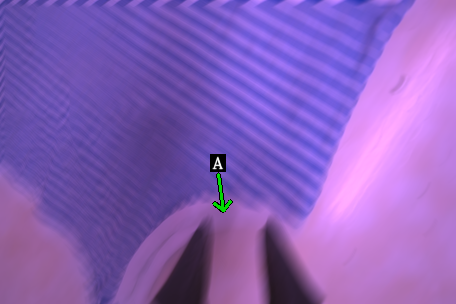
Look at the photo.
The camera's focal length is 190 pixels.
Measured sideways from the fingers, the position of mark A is 0.5 centimetres to the left.
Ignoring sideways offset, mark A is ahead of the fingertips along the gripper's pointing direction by 4.6 centimetres.
